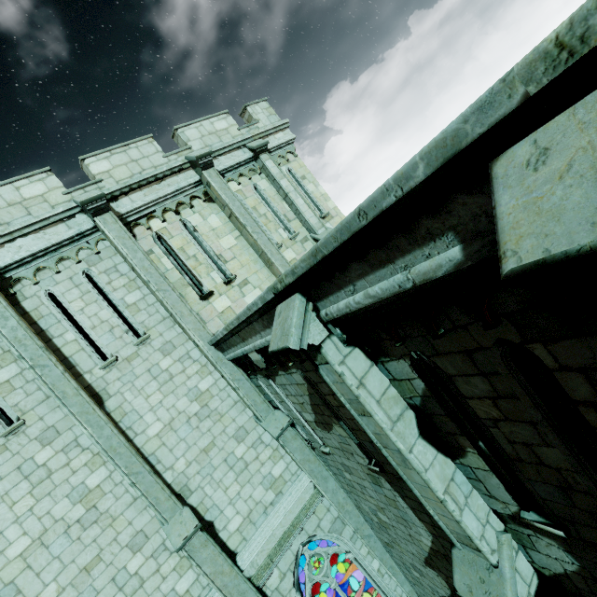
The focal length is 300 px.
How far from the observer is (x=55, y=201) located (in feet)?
27.1

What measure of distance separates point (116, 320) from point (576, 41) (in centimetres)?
955

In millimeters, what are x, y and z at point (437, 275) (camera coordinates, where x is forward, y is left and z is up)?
(2303, -1069, 176)

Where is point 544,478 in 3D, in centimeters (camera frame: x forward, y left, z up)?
(314, -258, -189)

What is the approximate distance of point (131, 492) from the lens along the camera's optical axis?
7289 millimetres

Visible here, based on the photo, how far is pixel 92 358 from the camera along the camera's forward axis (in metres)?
7.84

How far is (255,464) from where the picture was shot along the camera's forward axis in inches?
335

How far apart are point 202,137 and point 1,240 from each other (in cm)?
679

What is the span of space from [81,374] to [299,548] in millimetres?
7501

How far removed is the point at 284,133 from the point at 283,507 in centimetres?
1343

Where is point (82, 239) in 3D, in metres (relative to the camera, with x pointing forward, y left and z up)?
(8.42, 6.09, 1.67)

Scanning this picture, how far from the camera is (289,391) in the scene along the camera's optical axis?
7266 mm

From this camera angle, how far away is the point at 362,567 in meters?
8.94

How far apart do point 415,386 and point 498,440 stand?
38.5 inches

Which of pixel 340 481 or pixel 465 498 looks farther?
pixel 340 481

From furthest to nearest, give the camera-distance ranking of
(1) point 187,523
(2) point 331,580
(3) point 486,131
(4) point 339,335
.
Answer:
(2) point 331,580 → (1) point 187,523 → (4) point 339,335 → (3) point 486,131

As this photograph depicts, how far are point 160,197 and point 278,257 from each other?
13.8 ft

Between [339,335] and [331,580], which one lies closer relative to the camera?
[339,335]

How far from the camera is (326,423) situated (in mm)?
6770

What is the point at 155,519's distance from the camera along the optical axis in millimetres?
7297

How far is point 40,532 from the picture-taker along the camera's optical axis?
6.50m

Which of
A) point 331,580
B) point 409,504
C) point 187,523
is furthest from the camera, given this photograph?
point 331,580

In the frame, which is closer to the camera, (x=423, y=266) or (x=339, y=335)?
(x=423, y=266)
